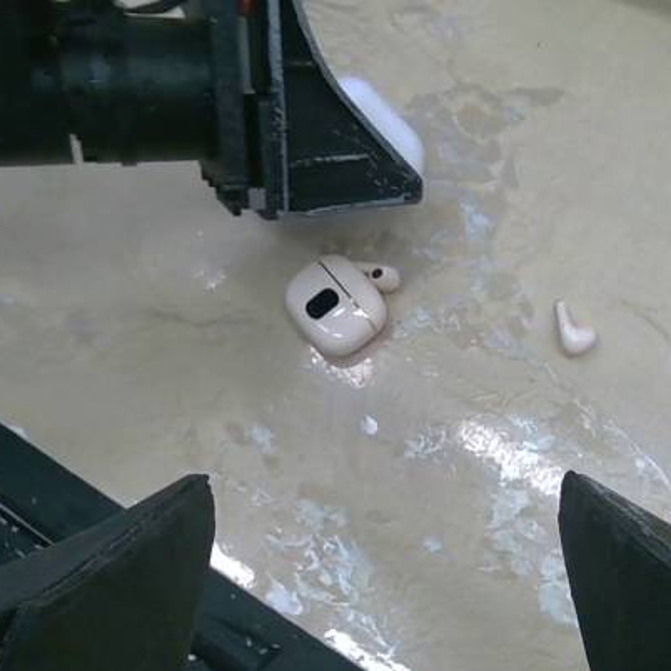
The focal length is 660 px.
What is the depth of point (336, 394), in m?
0.36
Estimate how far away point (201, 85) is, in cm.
25.7
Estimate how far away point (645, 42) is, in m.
0.39
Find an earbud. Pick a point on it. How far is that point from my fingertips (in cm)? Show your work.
Where the fingertips would meet: at (384, 489), depth ≈ 14.9 cm
Earbud: at (575, 338), depth ≈ 34.0 cm
Ahead = object depth - fingertip depth = 34.0 - 14.9 = 19.1 cm
Right of the fingertips ≈ 9.7 cm
Down from the fingertips ≈ -5.6 cm
Straight-line distance = √(ahead² + right² + down²) = √(19.1² + 9.7² + (-5.6)²) = 22.1 cm
